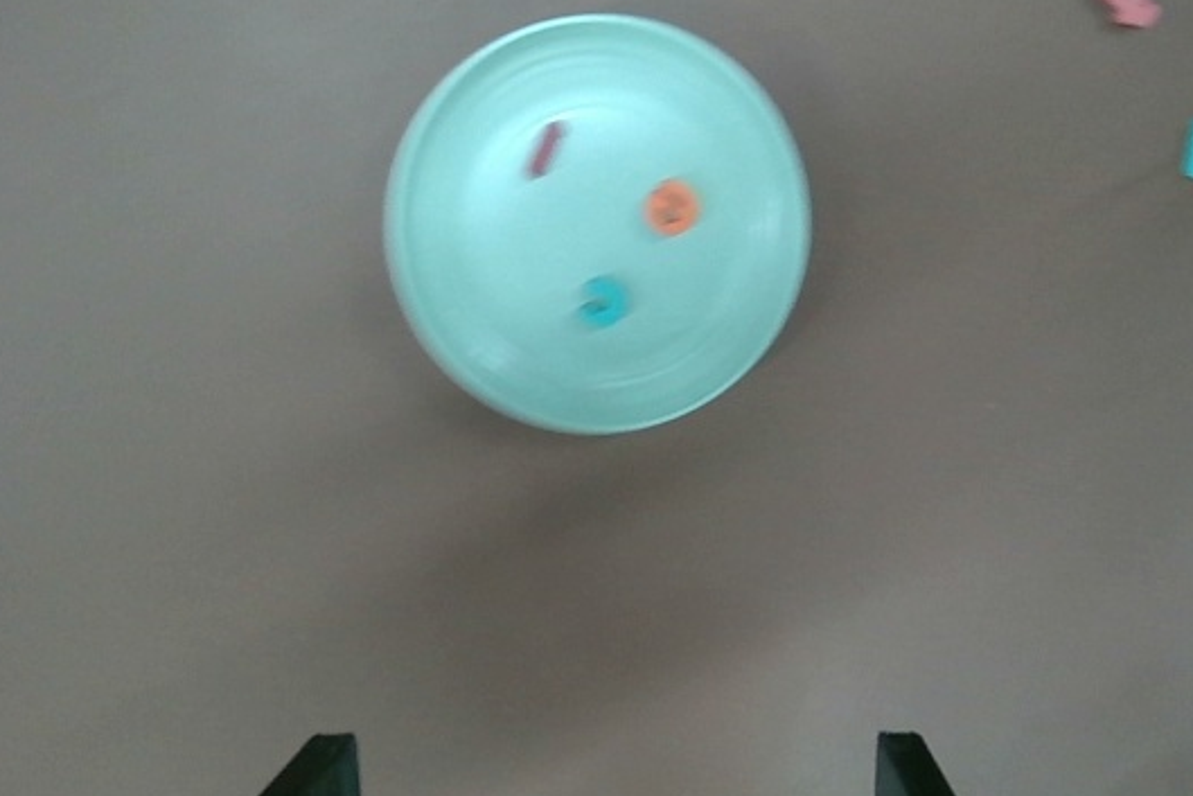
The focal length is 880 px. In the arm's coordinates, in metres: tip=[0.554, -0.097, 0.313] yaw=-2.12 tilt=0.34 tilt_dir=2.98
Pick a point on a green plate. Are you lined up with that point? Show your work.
Green plate: at (576, 319)
Going straight down, the gripper lands at: (574, 311)
Error right in the image ≈ 0.001 m
Error up in the image ≈ -0.003 m
Image right, in the arm's axes = (cos(yaw), sin(yaw)) = (cos(-2.12), sin(-2.12)) = (-0.522, -0.853)
Image up, in the arm's axes = (-sin(yaw), cos(yaw)) = (0.853, -0.522)
Move = error right · image right + error up · image up = 0.001 · (-0.522, -0.853) + (-0.003) · (0.853, -0.522) = (-0.003, 0.001) m
Goal = tip + move = (0.554, -0.097) + (-0.003, 0.001) = (0.551, -0.096) m
Length of the move = √((-0.003)² + 0.001²) = 0.003 m
Lined up (within 0.02 m)? 0.003 < 0.02, so yes
